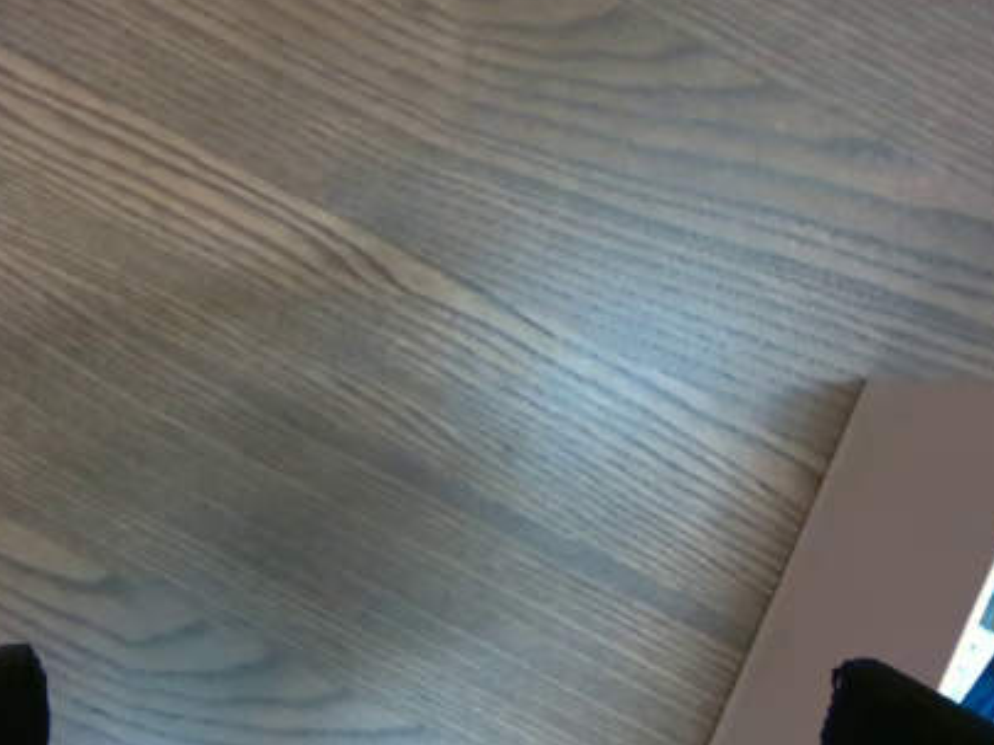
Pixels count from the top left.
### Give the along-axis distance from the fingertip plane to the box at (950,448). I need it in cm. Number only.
14.1

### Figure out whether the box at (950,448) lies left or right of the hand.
right

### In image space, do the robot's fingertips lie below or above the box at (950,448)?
below

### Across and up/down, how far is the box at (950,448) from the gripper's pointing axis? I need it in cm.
right: 15.4, down: 4.6

